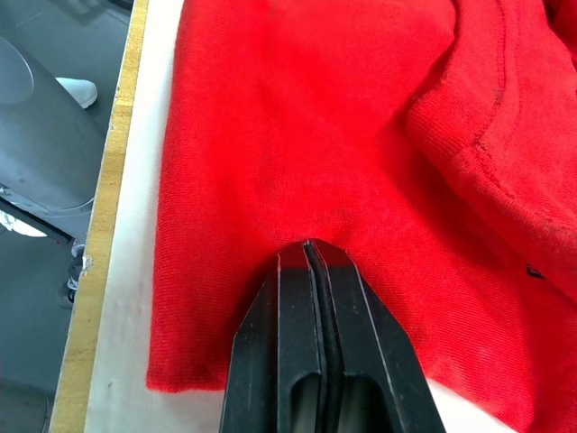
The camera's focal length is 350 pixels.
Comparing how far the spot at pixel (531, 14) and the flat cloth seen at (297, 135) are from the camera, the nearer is the flat cloth seen at (297, 135).
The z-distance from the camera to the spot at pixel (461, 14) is 126 mm.
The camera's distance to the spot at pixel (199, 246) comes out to 86 mm.
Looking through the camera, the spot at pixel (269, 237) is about 98 mm away.
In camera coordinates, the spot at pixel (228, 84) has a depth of 106 mm.
